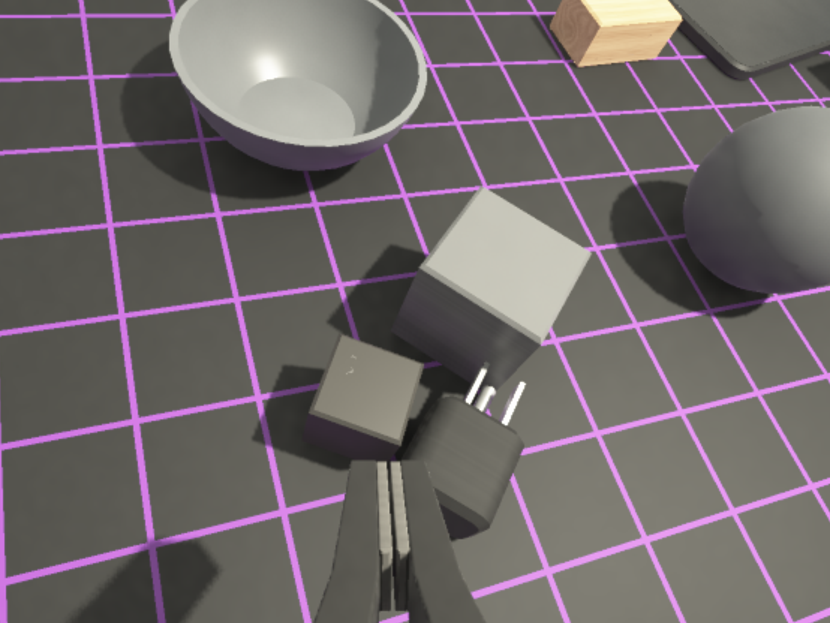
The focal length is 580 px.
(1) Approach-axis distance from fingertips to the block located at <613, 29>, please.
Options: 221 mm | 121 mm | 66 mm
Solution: 221 mm
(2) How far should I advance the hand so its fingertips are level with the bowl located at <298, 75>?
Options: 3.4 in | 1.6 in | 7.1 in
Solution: 7.1 in
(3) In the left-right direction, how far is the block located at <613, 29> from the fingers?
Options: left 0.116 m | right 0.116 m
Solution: right 0.116 m
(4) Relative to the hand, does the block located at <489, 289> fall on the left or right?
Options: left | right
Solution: right
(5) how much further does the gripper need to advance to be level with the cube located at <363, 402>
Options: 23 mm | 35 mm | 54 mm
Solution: 54 mm
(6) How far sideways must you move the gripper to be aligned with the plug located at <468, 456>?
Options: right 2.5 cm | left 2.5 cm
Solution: right 2.5 cm
